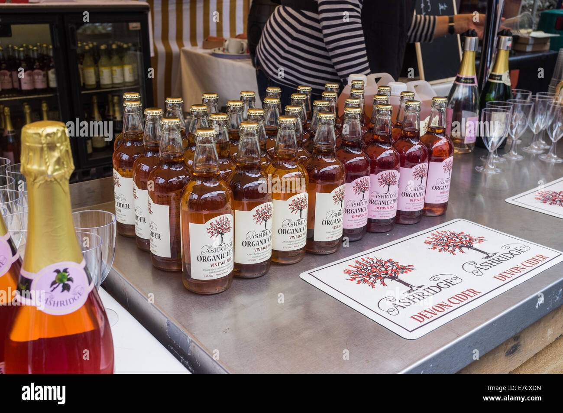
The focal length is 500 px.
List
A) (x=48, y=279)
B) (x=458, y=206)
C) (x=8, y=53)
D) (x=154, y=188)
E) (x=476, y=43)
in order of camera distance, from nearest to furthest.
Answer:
(x=48, y=279) < (x=154, y=188) < (x=458, y=206) < (x=476, y=43) < (x=8, y=53)

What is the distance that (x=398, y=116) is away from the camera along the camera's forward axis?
1150mm

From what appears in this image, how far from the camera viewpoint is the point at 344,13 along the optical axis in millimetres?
1600

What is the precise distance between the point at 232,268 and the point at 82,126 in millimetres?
2789

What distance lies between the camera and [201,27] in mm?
4445

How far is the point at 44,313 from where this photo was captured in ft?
1.86

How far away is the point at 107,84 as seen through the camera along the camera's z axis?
10.9ft

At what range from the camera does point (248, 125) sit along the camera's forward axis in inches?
30.8

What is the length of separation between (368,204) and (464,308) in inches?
12.0

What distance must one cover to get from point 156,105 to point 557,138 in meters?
3.21

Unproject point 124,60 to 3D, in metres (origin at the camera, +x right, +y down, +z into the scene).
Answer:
(-1.07, -0.99, 3.39)

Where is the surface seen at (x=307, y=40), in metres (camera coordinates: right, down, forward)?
(0.09, -0.59, 1.79)

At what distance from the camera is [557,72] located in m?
2.09

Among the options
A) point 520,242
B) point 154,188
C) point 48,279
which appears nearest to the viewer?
point 48,279

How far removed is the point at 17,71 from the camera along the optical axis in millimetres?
3023

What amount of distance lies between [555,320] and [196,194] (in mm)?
744

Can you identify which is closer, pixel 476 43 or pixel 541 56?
pixel 476 43

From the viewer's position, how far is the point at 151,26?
153 inches

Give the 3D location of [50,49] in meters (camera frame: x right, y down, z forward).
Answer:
(-1.41, -0.95, 3.03)

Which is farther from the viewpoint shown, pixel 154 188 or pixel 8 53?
pixel 8 53

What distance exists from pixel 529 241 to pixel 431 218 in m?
0.21

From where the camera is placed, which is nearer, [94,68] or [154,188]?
[154,188]

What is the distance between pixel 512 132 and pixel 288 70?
2.63ft
